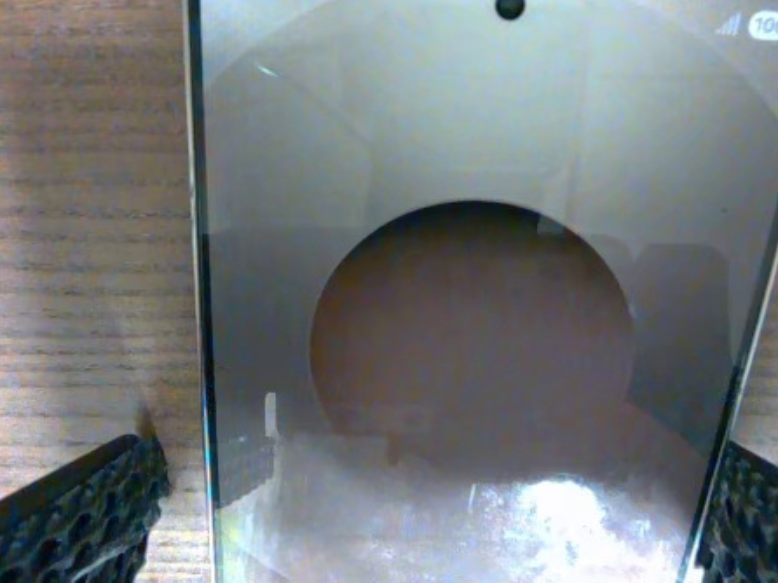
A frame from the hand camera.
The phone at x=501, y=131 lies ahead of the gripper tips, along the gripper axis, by 9 millimeters.
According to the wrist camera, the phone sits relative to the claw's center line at 55 millimeters up.
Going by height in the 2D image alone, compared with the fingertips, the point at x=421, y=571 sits lower.
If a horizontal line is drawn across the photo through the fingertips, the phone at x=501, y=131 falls above it.
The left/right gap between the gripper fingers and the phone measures 11 millimeters to the right.
